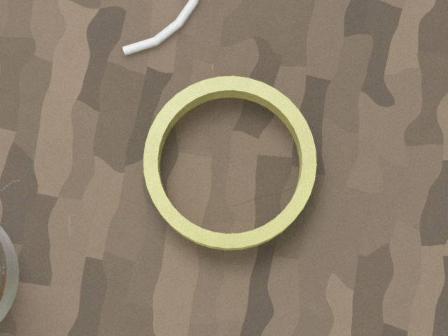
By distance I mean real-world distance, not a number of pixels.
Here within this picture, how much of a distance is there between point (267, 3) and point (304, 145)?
0.285 ft

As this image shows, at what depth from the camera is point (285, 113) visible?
68.7cm

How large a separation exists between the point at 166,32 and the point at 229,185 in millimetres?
91

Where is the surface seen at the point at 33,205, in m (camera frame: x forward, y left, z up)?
(0.706, 0.103, -0.020)

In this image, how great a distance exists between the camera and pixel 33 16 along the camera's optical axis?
717 millimetres

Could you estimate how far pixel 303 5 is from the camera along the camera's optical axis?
71.8 centimetres

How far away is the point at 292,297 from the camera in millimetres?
700

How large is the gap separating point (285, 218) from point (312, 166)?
0.031 metres

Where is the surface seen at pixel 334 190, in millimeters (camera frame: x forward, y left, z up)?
(707, -60, -12)

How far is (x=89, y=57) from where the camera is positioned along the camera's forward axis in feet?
2.345

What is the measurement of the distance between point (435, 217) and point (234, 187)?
11.0 centimetres

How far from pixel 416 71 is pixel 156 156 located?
0.151 metres

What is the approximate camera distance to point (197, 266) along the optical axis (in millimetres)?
702

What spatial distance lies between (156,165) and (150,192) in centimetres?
1.4

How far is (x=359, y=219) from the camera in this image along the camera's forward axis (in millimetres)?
705

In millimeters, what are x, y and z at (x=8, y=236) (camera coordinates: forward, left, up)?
(702, 116, -37)

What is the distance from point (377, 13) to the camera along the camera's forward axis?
717mm

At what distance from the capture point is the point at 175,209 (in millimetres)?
681
